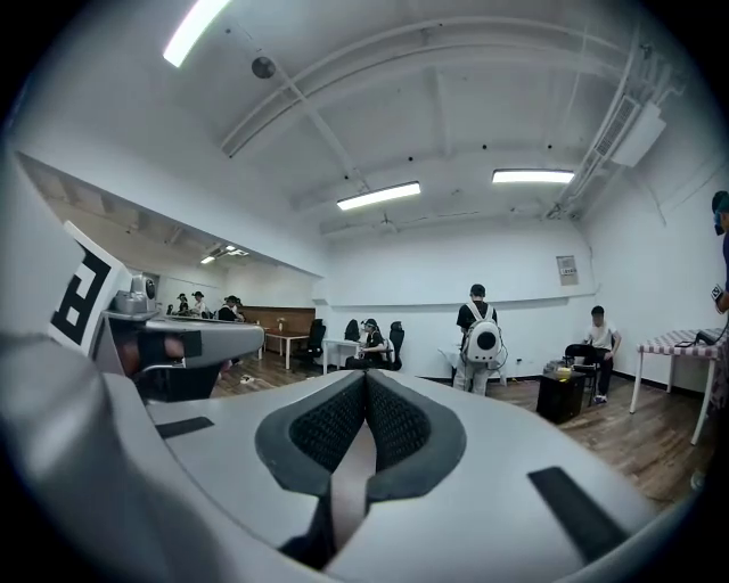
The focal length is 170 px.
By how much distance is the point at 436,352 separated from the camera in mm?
3274

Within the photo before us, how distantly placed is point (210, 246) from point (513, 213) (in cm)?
1002.1

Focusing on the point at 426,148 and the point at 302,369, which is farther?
the point at 302,369

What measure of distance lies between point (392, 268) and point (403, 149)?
2428mm

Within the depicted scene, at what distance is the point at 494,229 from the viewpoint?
10.231 feet

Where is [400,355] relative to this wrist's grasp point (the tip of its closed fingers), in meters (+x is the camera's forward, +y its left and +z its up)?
(3.467, -0.750, -1.493)

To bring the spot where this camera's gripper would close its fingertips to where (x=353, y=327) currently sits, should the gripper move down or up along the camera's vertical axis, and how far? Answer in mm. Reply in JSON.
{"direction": "down", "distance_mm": 925}

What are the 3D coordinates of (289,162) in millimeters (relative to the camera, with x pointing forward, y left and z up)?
(2565, 1354, 2177)

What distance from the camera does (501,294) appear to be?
289.3 centimetres

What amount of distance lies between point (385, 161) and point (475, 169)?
1.556 m

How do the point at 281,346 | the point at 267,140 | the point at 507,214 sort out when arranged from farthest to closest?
the point at 281,346, the point at 507,214, the point at 267,140

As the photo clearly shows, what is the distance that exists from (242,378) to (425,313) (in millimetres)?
3995

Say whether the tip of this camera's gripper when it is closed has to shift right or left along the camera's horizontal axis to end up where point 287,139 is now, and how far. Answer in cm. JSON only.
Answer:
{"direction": "left", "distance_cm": 121.8}

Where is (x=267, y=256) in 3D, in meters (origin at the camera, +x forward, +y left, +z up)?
(3.049, 1.899, 0.537)

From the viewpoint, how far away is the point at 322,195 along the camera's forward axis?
3460mm

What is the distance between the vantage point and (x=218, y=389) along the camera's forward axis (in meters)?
2.118

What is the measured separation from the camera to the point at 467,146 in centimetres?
199.8

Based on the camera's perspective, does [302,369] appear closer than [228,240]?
No

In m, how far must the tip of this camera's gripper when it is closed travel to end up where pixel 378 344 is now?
3.089

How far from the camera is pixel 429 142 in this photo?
2.096 meters

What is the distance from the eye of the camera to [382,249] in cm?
418.8

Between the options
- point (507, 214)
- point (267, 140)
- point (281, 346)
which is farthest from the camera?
point (281, 346)

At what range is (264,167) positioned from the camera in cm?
263.0

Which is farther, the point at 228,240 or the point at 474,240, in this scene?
the point at 474,240

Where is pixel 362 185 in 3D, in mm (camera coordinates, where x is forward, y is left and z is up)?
(3050, 64, 1905)

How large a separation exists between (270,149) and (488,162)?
3.617m

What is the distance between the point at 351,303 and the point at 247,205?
3.063m
